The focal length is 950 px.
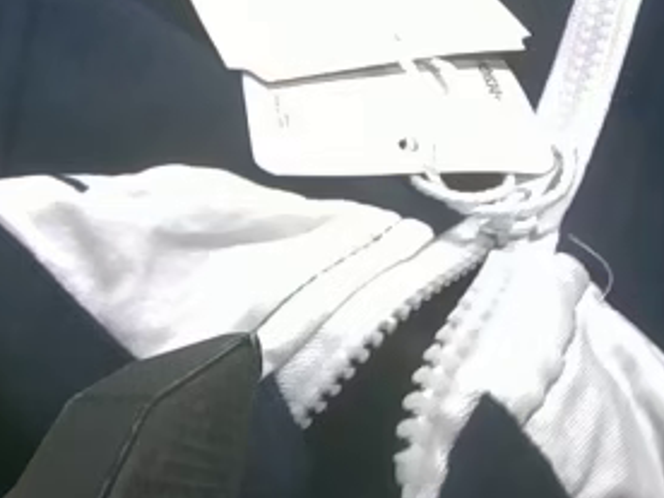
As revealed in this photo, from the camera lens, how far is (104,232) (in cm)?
13.6

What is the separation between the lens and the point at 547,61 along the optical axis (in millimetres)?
183

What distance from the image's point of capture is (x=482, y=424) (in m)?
0.12

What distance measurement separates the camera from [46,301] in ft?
0.41

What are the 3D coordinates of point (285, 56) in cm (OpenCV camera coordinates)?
(-0.8, -3.4, 17.2)

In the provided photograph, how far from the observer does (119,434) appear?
75 millimetres

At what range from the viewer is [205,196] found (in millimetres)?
144

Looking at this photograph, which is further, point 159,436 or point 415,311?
point 415,311

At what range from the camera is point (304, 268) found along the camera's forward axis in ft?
0.46

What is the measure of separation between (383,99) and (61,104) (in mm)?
54

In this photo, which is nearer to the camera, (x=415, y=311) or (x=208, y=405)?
(x=208, y=405)

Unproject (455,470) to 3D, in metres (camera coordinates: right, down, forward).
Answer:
(0.016, 0.028, 0.119)

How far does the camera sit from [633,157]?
0.17 m

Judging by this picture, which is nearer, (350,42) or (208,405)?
(208,405)

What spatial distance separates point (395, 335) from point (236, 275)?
0.080 feet

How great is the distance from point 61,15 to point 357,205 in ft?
0.22

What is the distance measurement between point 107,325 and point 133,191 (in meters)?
0.02

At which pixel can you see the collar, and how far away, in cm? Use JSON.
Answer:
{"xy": [429, 362], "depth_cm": 13.1}
